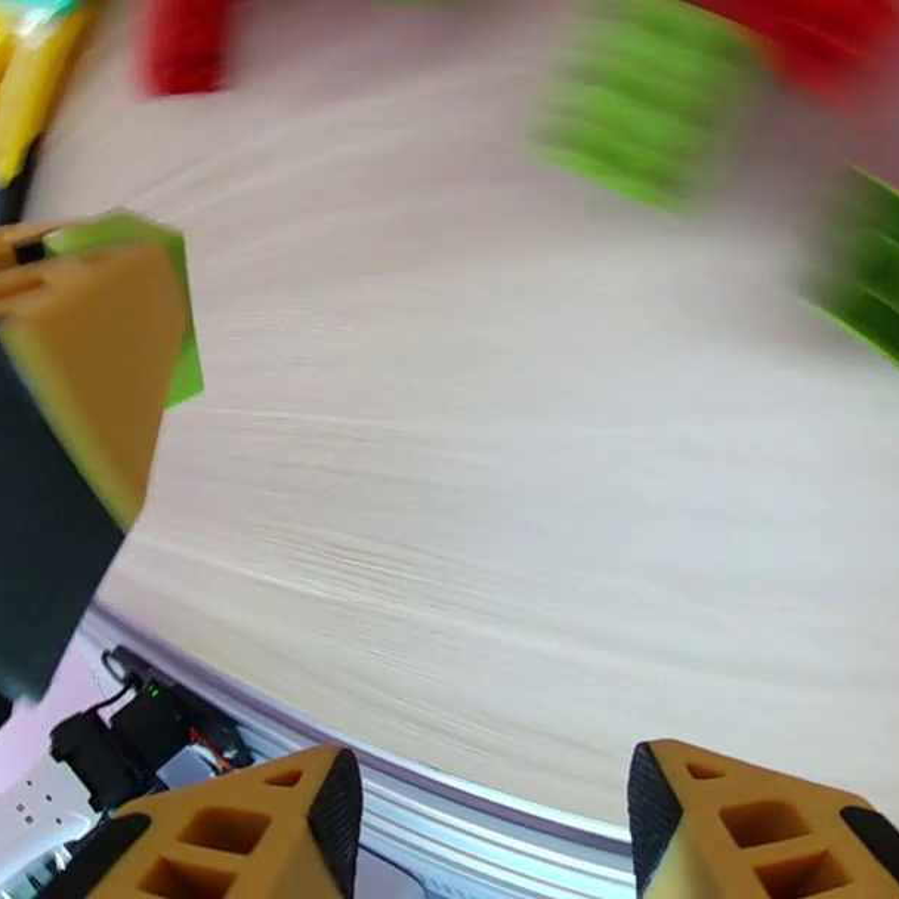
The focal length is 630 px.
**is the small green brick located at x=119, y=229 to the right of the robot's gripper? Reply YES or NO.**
NO

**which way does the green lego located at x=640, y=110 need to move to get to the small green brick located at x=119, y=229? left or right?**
left

